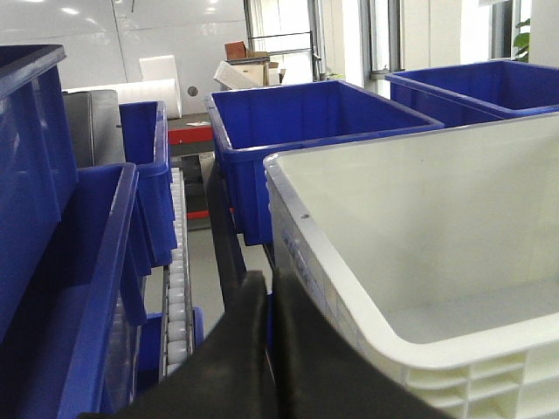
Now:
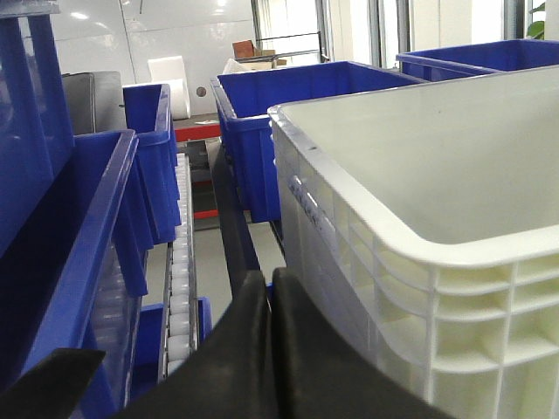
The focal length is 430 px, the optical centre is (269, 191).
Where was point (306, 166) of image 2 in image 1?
[298, 231]
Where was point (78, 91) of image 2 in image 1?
[75, 109]
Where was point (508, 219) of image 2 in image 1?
[485, 256]
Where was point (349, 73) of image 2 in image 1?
[340, 94]
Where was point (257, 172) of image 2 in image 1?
[250, 199]
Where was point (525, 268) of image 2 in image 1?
[480, 366]
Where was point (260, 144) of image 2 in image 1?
[254, 173]
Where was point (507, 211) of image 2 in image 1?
[484, 249]
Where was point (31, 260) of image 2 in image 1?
[33, 287]
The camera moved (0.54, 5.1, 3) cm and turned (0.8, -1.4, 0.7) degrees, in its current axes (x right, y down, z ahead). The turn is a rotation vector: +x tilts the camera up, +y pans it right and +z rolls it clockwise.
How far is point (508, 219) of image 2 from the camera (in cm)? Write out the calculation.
Match in image 1: (485, 256)
Lens distortion: small
Corrected for the turn = (485, 256) rotated by (-0.8, 1.4, -0.7) degrees = (500, 260)
Shift in y = 260 - 219 = 41 px
Pixels from centre = 260 - 191 = 69 px
Depth = (focal length * move down - pixels from centre * move ahead) / shift = (430 * 5.1 - 69 * 3) / 41 = (2193 - 207) / 41 = 1986 / 41 = 48.4 cm
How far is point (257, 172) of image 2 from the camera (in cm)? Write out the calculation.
Match in image 1: (250, 199)
Lens distortion: small
Corrected for the turn = (250, 199) rotated by (-0.8, 1.4, -0.7) degrees = (261, 205)
Shift in y = 205 - 172 = 33 px
Pixels from centre = 205 - 191 = 14 px
Depth = (focal length * move down - pixels from centre * move ahead) / shift = (430 * 5.1 - 14 * 3) / 33 = (2193 - 42) / 33 = 2151 / 33 = 65.2 cm
